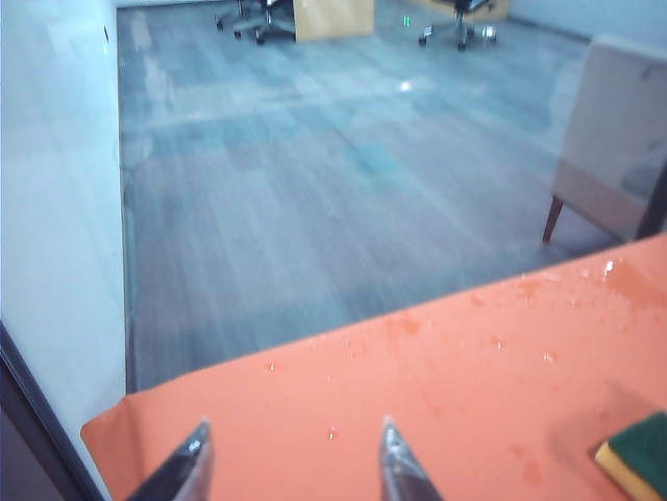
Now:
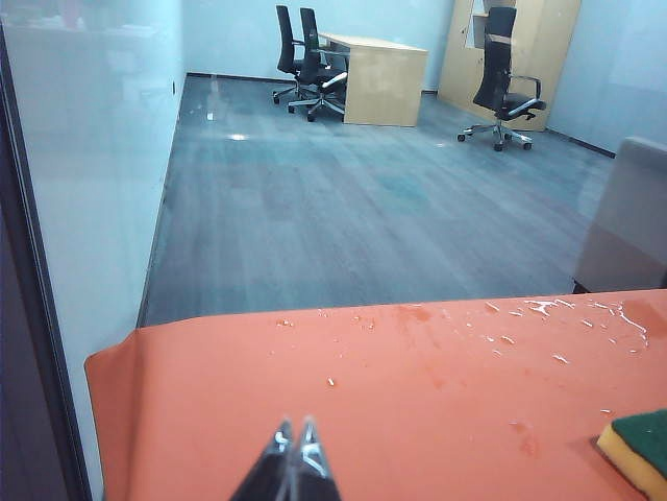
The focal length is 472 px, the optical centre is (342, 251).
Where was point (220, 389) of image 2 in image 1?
[222, 466]
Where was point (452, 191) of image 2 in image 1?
[421, 106]
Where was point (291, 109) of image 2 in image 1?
[237, 34]
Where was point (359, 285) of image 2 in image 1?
[339, 229]
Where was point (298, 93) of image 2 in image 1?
[242, 14]
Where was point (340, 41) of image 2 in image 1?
out of view
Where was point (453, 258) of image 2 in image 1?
[430, 183]
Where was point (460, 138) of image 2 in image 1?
[421, 42]
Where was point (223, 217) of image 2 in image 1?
[189, 175]
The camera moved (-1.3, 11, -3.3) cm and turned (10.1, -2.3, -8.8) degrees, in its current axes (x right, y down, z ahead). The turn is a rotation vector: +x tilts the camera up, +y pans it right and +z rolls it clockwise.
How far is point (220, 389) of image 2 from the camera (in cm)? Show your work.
In image 1: (222, 466)
Lens distortion: small
Corrected for the turn = (222, 466) rotated by (-10.1, 2.3, 8.8) degrees = (190, 550)
Shift in y = 550 − 389 = 161 px
Pixels from centre = 550 − 251 = 299 px
Depth = (focal length × move down − pixels from centre × move ahead) ÷ shift = (472 × 11 − 299 × (-3.3)) ÷ 161 = (5192 − (-986.7)) ÷ 161 = 6178.7 ÷ 161 = 38.4 cm
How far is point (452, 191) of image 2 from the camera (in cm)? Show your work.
In image 1: (421, 106)
Lens distortion: small
Corrected for the turn = (421, 106) rotated by (-10.1, 2.3, 8.8) degrees = (452, 207)
Shift in y = 207 − 191 = 16 px
Pixels from centre = 207 − 251 = -44 px
Depth = (focal length × move down − pixels from centre × move ahead) ÷ shift = (472 × 11 − (-44) × (-3.3)) ÷ 16 = (5192 − 145.2) ÷ 16 = 5046.8 ÷ 16 = 315.4 cm
